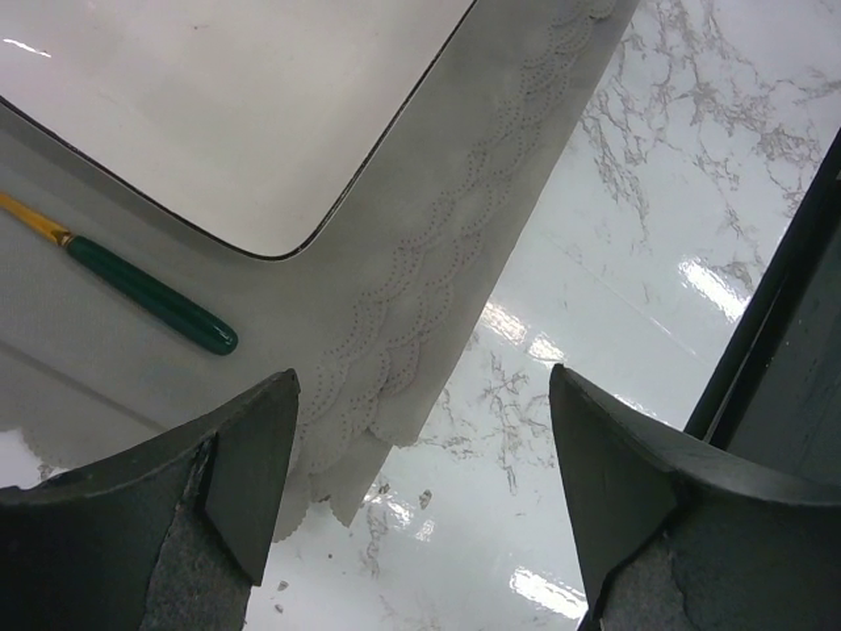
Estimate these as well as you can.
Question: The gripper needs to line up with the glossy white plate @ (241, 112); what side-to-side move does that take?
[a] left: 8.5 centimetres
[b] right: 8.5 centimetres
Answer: [a] left: 8.5 centimetres

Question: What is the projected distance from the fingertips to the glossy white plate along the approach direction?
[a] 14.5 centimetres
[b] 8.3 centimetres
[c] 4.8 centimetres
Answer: [a] 14.5 centimetres

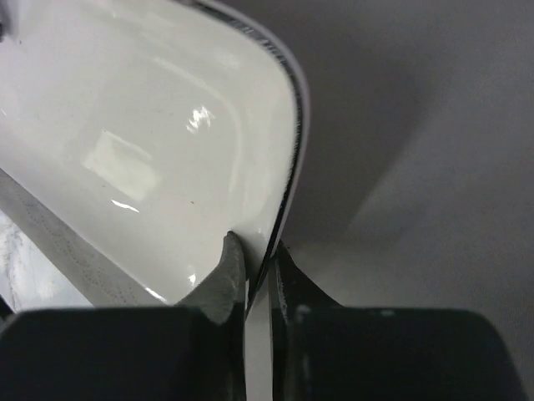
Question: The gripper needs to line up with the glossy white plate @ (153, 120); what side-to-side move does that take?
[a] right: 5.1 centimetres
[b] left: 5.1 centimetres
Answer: [b] left: 5.1 centimetres

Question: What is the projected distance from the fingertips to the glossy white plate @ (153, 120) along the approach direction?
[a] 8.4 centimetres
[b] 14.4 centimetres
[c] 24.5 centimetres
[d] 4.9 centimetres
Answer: [d] 4.9 centimetres

